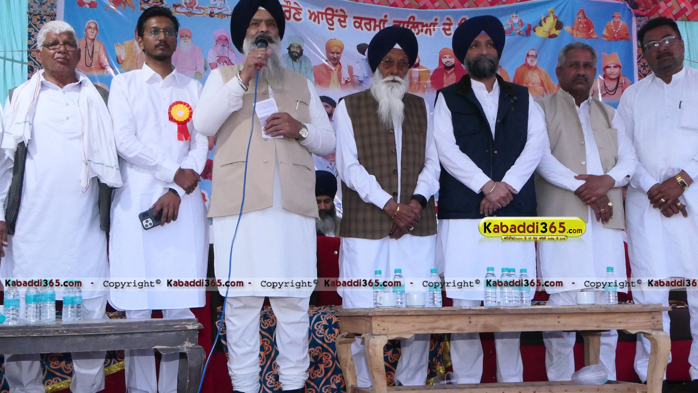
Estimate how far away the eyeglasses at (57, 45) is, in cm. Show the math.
Edge pixels: (41, 46), (78, 47)
Physical span ≈ 16.2 cm
Span in the image = √((78 - 41)² + (47 - 46)²) = 37 px
Focal length ≈ 850 px
Distance from the camera = focal length · physical span / span in the image = 850 · 16.2 / 37 = 372.2 cm
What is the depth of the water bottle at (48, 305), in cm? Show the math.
Edge pixels: (46, 286), (47, 323)
Physical span ≈ 12.7 cm
Span in the image = √((47 - 46)² + (323 - 286)²) = 37 px
Distance from the camera = focal length · physical span / span in the image = 850 · 12.7 / 37 = 291.8 cm
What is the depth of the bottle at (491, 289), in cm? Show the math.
Edge pixels: (490, 266), (490, 306)
Physical span ≈ 15.9 cm
Span in the image = 306 - 266 = 40 px
Distance from the camera = focal length · physical span / span in the image = 850 · 15.9 / 40 = 337.9 cm
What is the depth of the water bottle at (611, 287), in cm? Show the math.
Edge pixels: (609, 266), (611, 304)
Physical span ≈ 16.4 cm
Span in the image = √((611 - 609)² + (304 - 266)²) = 38 px
Distance from the camera = focal length · physical span / span in the image = 850 · 16.4 / 38 = 366.8 cm
